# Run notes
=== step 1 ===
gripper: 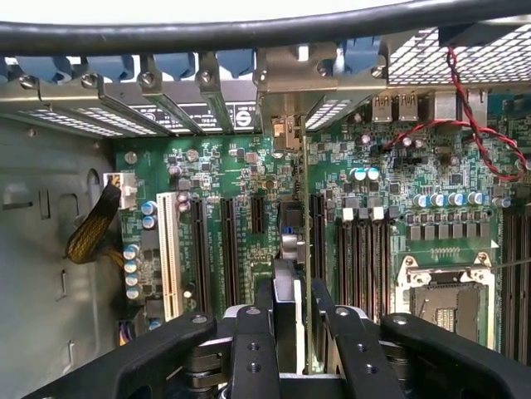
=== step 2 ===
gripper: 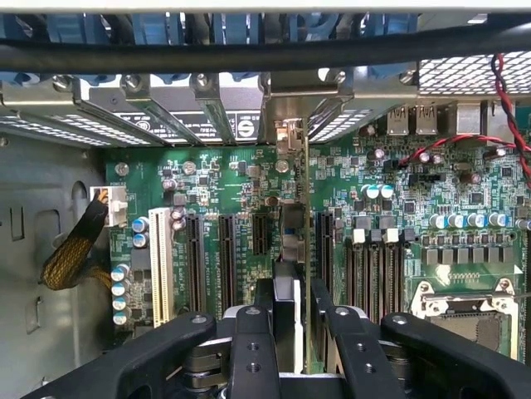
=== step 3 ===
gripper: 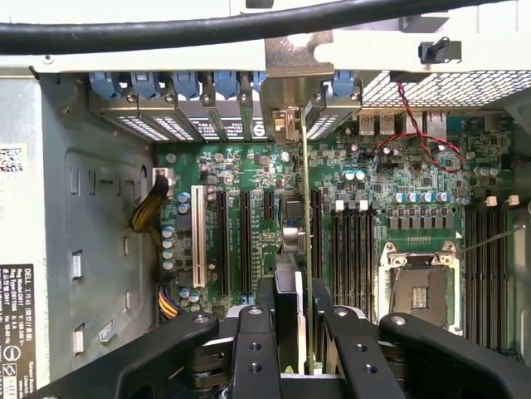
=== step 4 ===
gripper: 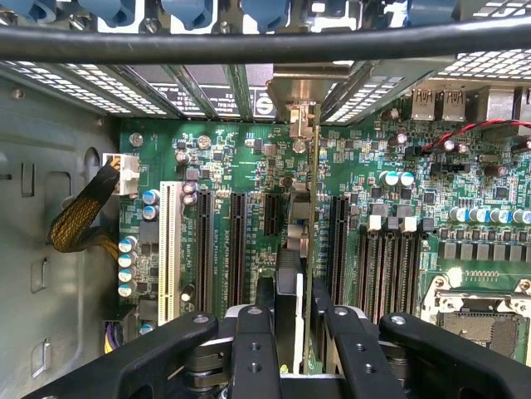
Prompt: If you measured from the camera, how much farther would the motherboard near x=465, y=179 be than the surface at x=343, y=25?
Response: ~11.3 cm

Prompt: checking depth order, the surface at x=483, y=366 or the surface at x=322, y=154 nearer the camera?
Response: the surface at x=483, y=366

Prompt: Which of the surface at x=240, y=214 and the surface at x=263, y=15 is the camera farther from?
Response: the surface at x=240, y=214

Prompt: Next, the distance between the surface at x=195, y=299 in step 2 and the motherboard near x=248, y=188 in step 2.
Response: ~7.7 cm

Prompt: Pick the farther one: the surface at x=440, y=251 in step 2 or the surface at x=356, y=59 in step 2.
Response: the surface at x=440, y=251 in step 2

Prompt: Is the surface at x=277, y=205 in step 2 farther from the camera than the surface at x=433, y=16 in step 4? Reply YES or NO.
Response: YES

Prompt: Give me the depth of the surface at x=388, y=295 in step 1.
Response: ~23.5 cm

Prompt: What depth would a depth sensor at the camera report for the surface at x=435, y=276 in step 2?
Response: ~21.5 cm

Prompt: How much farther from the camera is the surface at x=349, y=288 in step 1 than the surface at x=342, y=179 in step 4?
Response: 3.2 cm

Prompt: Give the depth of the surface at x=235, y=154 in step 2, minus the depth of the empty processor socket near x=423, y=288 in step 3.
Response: -8.9 cm

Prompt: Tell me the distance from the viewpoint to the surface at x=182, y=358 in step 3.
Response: ~9.4 cm

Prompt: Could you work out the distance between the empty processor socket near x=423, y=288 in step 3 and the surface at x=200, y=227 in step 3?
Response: ~20.7 cm

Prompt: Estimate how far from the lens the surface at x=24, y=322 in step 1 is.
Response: ~13.9 cm

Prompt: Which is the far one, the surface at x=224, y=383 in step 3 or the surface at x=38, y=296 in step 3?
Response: the surface at x=38, y=296 in step 3

